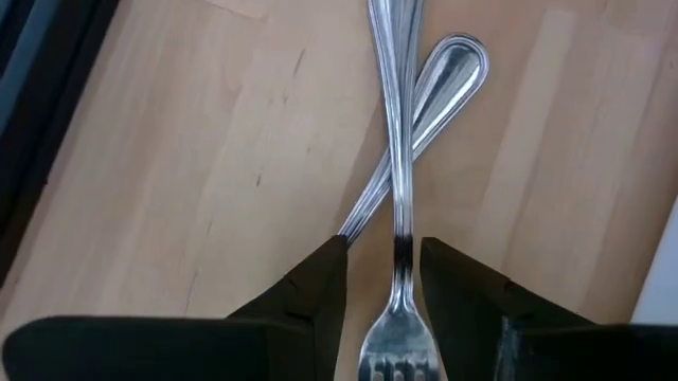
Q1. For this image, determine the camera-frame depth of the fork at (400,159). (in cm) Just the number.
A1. 11.2

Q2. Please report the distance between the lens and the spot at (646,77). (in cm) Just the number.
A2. 11.9

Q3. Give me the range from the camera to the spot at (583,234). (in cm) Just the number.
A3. 11.7

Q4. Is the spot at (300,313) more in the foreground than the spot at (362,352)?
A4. yes

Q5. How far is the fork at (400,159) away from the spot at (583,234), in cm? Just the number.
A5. 6.9

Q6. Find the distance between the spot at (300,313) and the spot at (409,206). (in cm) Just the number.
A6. 6.1

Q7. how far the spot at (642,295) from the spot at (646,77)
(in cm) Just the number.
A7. 7.5

